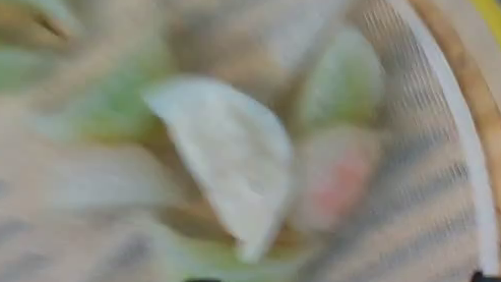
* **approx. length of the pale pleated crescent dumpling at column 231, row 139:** 0.053 m.
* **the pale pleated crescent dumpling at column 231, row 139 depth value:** 0.280 m.
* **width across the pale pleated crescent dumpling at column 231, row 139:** 0.032 m.
